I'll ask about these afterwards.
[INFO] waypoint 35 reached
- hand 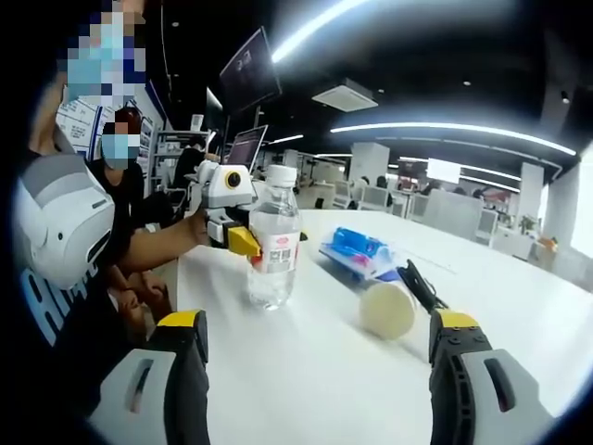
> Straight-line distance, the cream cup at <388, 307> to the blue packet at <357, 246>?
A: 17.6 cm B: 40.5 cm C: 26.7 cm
A
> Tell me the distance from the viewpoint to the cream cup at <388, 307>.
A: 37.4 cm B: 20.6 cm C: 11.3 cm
B
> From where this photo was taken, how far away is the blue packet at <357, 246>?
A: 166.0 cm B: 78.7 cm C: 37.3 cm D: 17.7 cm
C
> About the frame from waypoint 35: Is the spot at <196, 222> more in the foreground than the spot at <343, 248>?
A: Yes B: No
A
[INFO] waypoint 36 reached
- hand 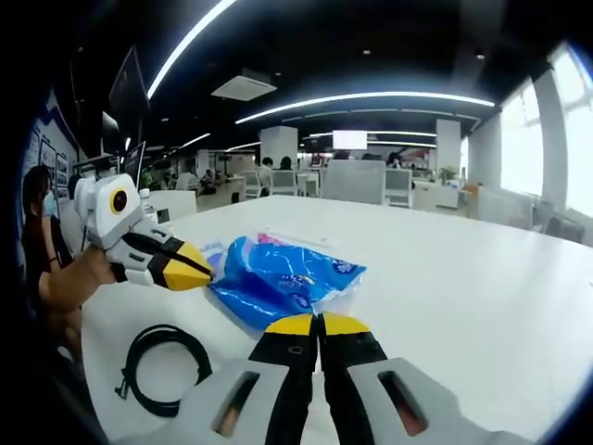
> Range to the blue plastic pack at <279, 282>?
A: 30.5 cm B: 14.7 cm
B
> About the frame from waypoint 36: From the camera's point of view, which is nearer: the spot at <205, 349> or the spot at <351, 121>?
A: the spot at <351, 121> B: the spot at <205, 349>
B
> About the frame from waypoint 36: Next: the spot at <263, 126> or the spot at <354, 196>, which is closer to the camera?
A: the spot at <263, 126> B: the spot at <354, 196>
B
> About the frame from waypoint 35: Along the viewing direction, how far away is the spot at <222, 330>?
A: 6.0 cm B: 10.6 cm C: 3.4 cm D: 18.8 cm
D
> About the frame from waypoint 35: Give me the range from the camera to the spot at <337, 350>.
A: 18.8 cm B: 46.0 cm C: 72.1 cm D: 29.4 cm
A
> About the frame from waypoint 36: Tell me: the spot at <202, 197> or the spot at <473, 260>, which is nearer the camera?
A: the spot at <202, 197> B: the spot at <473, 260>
B
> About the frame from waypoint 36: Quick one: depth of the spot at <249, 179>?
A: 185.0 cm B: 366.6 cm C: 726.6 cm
B
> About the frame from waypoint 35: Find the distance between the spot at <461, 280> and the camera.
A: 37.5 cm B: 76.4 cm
A
